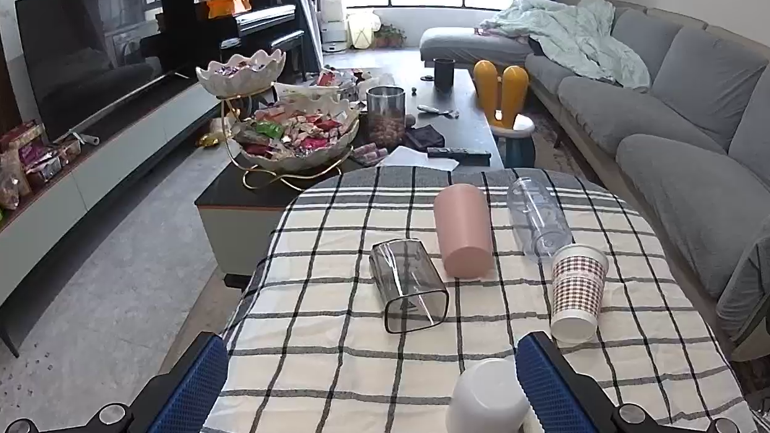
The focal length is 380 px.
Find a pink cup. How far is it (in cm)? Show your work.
Position in the image: (461, 231)
Edges: (436, 235), (490, 228)
Apparent size = sqrt((490 - 436)**2 + (235 - 228)**2) = 54 px
True size ~ 6.7 cm
Depth = focal length * true size / apparent size = 380 * 6.7 / 54 = 47.1 cm
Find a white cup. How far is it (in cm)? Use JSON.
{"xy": [486, 407], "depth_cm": 25.1}
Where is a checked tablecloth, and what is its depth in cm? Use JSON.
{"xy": [352, 430], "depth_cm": 30.3}
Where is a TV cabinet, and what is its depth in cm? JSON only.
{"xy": [67, 195], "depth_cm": 113.3}
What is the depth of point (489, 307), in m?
0.412
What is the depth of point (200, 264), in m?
1.253
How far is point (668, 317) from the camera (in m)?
0.363
